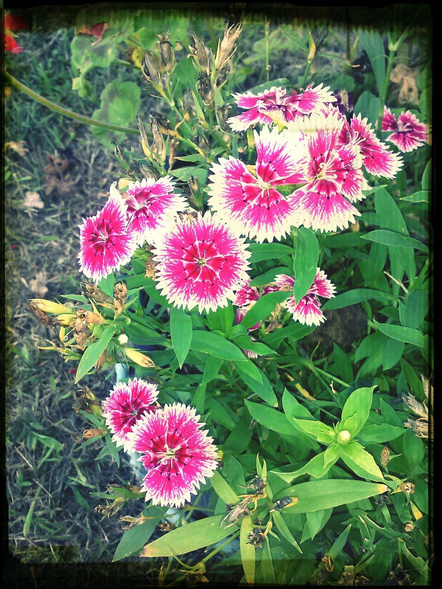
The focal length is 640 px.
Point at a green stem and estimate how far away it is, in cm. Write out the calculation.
Pixel: (62, 109)
Edge pixels: (6, 80), (136, 134)
Apparent size = sqrt((136 - 6)^2 + (134 - 80)^2) = 141 px
True size: about 5.6 cm
Depth = focal length * true size / apparent size = 640 * 5.6 / 141 = 25.4 cm
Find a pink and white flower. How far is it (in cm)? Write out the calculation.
Pixel: (327, 175)
Edge pixels: (326, 113), (328, 230)
Apparent size = sqrt((328 - 326)^2 + (230 - 113)^2) = 117 px
True size: about 4.4 cm
Depth = focal length * true size / apparent size = 640 * 4.4 / 117 = 24.1 cm
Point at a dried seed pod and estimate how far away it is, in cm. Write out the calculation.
Pixel: (199, 52)
Edge pixels: (190, 31), (207, 75)
Apparent size = sqrt((207 - 190)^2 + (75 - 31)^2) = 47 px
True size: about 1.8 cm
Depth = focal length * true size / apparent size = 640 * 1.8 / 47 = 24.5 cm
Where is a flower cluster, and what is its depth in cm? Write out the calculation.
Pixel: (298, 165)
Edge pixels: (210, 204), (374, 134)
Apparent size = sqrt((374 - 210)^2 + (204 - 134)^2) = 178 px
True size: about 6.8 cm
Depth = focal length * true size / apparent size = 640 * 6.8 / 178 = 24.4 cm
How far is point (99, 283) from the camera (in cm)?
24.6
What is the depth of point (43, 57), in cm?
25.3
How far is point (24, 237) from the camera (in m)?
0.259
